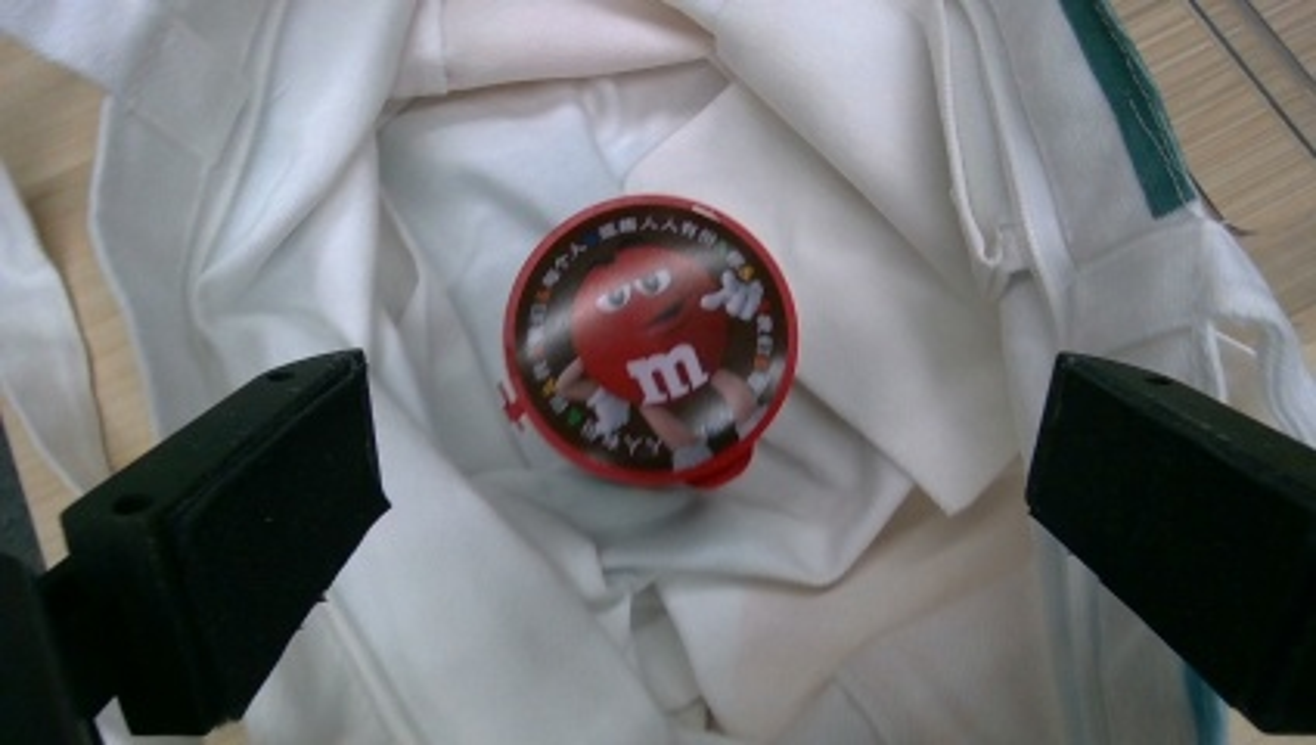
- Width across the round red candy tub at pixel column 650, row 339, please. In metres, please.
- 0.063 m.
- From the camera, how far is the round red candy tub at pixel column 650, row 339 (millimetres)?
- 145 mm.
